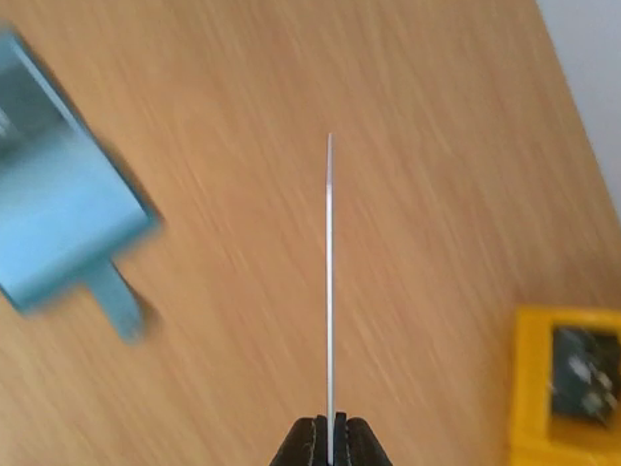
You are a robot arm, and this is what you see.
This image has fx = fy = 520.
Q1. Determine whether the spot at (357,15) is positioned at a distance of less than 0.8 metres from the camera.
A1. Yes.

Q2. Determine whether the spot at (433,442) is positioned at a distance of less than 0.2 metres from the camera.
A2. No.

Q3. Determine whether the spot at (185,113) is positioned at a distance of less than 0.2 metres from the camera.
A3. No.

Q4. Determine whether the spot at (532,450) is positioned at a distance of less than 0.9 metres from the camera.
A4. Yes.

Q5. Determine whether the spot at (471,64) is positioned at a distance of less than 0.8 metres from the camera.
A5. Yes.

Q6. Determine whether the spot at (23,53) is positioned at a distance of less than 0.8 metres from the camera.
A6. Yes.

